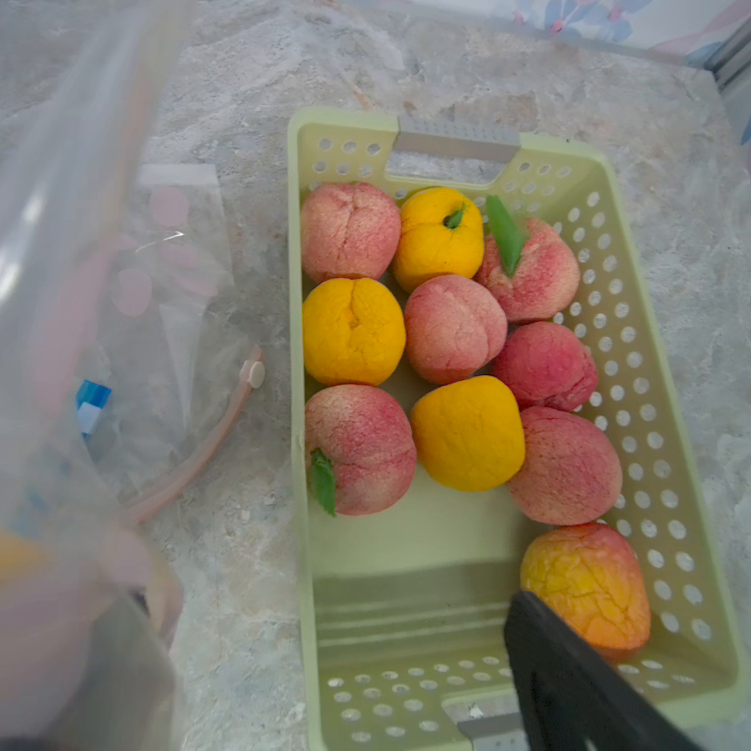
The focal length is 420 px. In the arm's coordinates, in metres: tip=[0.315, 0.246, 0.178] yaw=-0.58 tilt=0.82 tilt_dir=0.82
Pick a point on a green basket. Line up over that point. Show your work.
Green basket: at (406, 574)
Going straight down, the gripper lands at: (295, 578)
Offset right in the image ≈ 0.077 m
Offset up in the image ≈ -0.004 m
Image right, in the arm's axes = (cos(yaw), sin(yaw)) = (cos(-0.58), sin(-0.58)) = (0.836, -0.548)
Image up, in the arm's axes = (-sin(yaw), cos(yaw)) = (0.548, 0.836)
Move = offset right × image right + offset up × image up = 0.077 × (0.836, -0.548) + (-0.004) × (0.548, 0.836) = (0.062, -0.046) m
Goal = tip + move = (0.315, 0.246) + (0.062, -0.046) = (0.377, 0.200) m
Length of the move = √(0.062² + (-0.046)²) = 0.077 m
Already lined up (within 0.02 m)? 0.077 ≥ 0.02, so no
